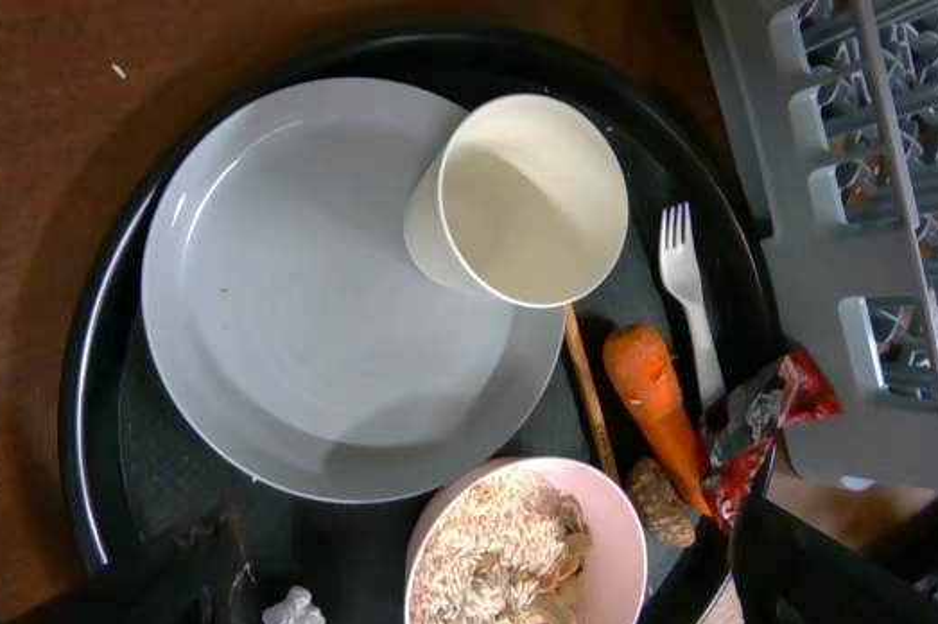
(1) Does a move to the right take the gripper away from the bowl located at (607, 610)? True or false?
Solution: False.
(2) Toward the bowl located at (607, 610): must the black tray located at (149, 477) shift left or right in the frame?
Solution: Right.
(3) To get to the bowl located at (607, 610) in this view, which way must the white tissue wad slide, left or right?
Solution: Right.
